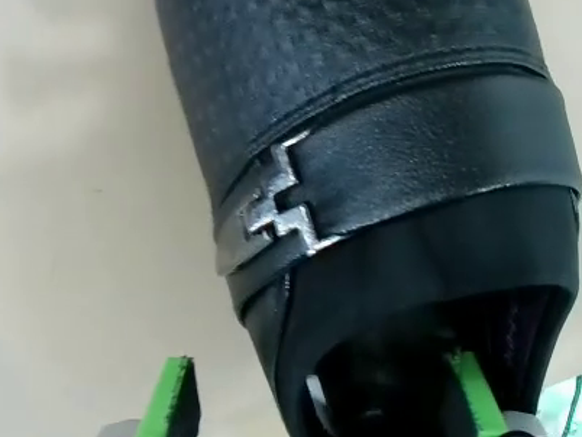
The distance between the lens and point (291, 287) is 10.1 centimetres.
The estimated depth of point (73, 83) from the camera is 15.1 centimetres.
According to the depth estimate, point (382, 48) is 9.4 centimetres from the camera.
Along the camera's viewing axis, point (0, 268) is 17.1 centimetres out.
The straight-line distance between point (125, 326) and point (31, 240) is 4.8 centimetres.
